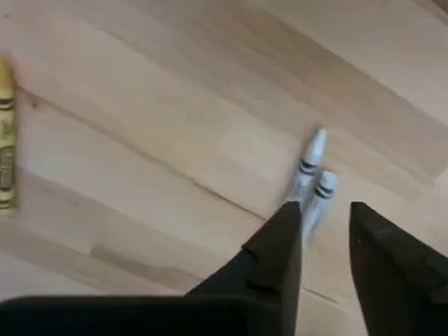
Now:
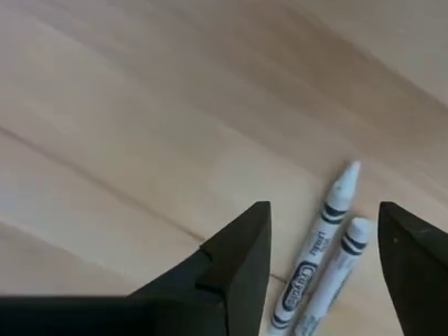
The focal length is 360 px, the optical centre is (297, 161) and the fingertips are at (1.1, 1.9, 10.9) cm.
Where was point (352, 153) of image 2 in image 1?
[319, 121]
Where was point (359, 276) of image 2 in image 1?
[328, 217]
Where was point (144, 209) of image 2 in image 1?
[164, 168]
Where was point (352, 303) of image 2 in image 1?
[324, 239]
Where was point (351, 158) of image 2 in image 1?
[319, 126]
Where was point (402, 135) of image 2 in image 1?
[355, 108]
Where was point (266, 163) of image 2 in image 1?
[258, 129]
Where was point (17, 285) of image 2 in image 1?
[60, 233]
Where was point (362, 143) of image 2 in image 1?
[327, 113]
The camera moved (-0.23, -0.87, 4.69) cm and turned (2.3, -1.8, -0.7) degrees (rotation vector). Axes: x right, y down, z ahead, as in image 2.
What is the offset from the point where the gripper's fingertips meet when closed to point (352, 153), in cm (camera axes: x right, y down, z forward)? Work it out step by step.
In image 1: (319, 121)
Lens distortion: small
Corrected for the turn = (319, 121) rotated by (-2.3, 1.8, 0.7) degrees = (331, 136)
Disparity in x = 331 - 352 = -21 px
Pixels from centre = 331 - 297 = 34 px
Depth = (focal length * move right - pixels from centre * move ahead) / disparity = (360 * (-0.23) - 34 * 4.69) / (-21) = (-82.8 - 159.46) / (-21) = -242.26 / (-21) = 11.5 cm
Right of the camera = (x - centre x) * depth / focal length = (352 - 297) * 11.5 / 360 = 1.8 cm
Down from the camera = (y - centre y) * depth / focal length = (153 - 161) * 11.5 / 360 = -0.3 cm
Offset = (right, down, depth) - fingertips = (1.8, -0.3, 11.5) - (1.1, 1.9, 10.9) = (0.7, -2.2, 0.6) cm
Would closing now pinch that exact spot? maybe
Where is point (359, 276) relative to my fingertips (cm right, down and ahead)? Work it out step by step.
In image 1: (328, 217)
Lens distortion: small
Corrected for the turn = (328, 217) rotated by (-2.3, 1.8, 0.7) degrees = (339, 233)
Disparity in y = 233 - 276 = -43 px
Pixels from centre = 233 - 161 = 72 px
Depth = (focal length * move down - pixels from centre * move ahead) / disparity = (360 * (-0.87) - 72 * 4.69) / (-43) = (-313.2 - 337.68) / (-43) = -650.88 / (-43) = 15.1 cm
Right of the camera = (x - centre x) * depth / focal length = (359 - 297) * 15.1 / 360 = 2.6 cm
Down from the camera = (y - centre y) * depth / focal length = (276 - 161) * 15.1 / 360 = 4.8 cm
Offset = (right, down, depth) - fingertips = (2.6, 4.8, 15.1) - (1.1, 1.9, 10.9) = (1.5, 2.9, 4.2) cm
Would closing now pinch that exact spot? no
